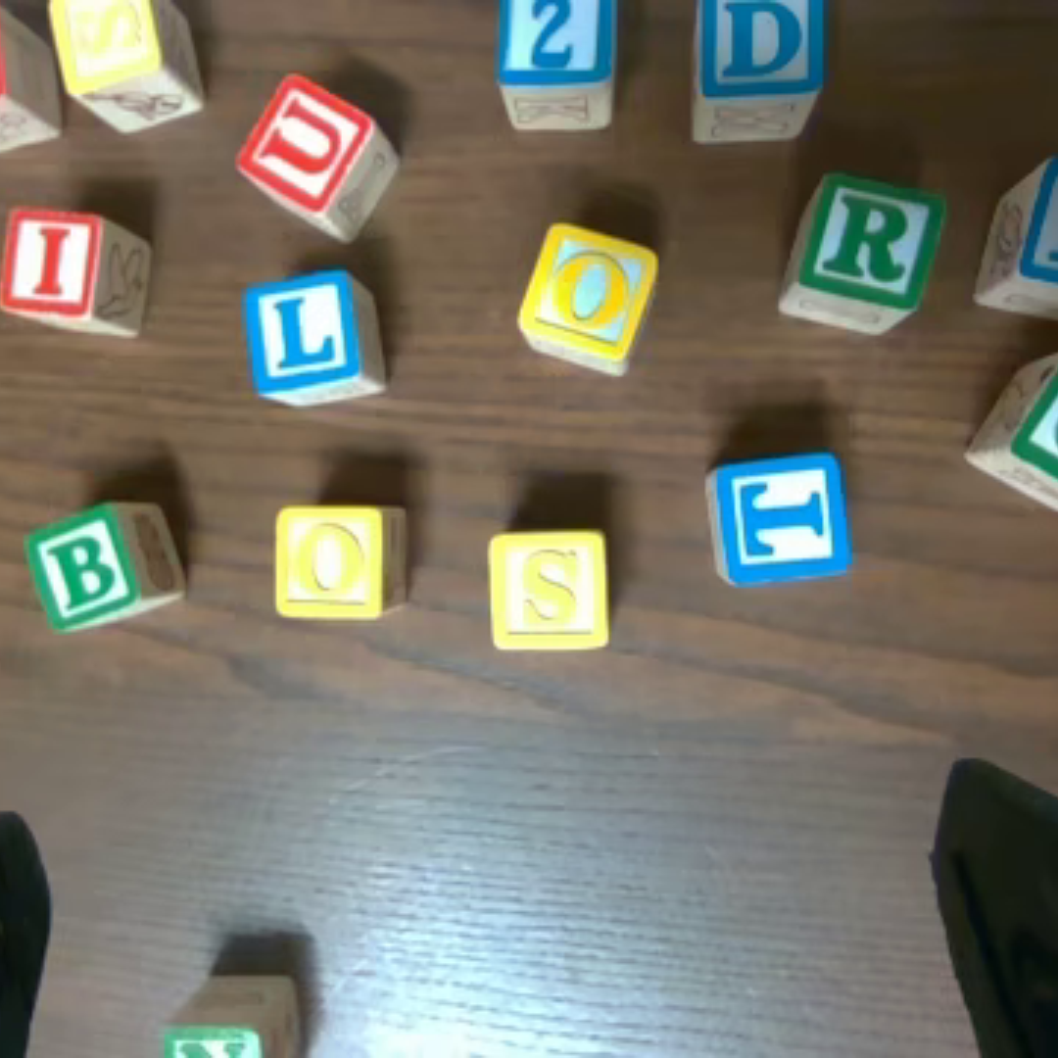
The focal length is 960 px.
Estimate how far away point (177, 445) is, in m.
0.298
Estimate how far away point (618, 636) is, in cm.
27.5
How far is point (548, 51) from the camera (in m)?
0.248
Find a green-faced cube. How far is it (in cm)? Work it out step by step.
Position in the image: (865, 248)
Edge pixels: (798, 239), (927, 271)
Span in the image = sqrt((927 - 798)^2 + (271 - 239)^2) = 133 px
Actual span: about 3.2 cm
Distance from the camera = focal length * actual span / span in the image = 960 * 3.2 / 133 = 23.1 cm
